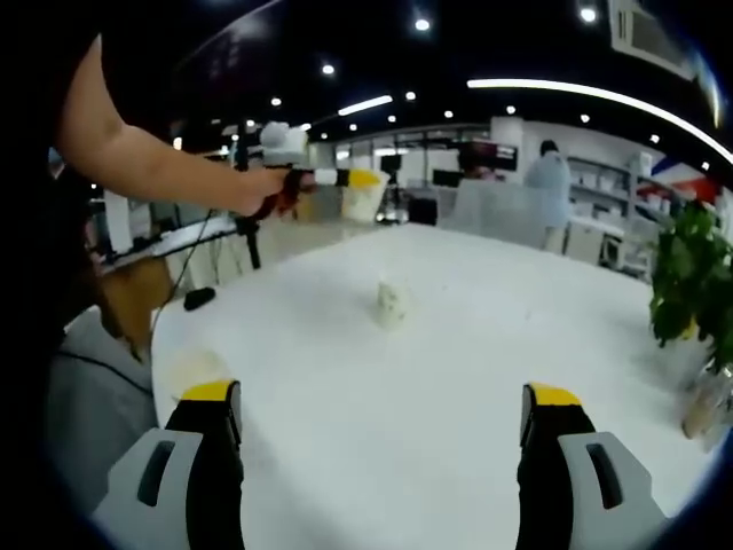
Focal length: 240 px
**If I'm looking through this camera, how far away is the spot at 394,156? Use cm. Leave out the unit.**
435.0

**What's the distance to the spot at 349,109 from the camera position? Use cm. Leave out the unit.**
407.4

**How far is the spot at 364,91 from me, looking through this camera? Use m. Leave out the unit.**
3.601

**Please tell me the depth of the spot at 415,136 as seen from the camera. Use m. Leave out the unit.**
5.141

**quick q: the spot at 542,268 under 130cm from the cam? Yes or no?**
yes

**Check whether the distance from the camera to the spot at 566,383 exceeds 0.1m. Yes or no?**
yes

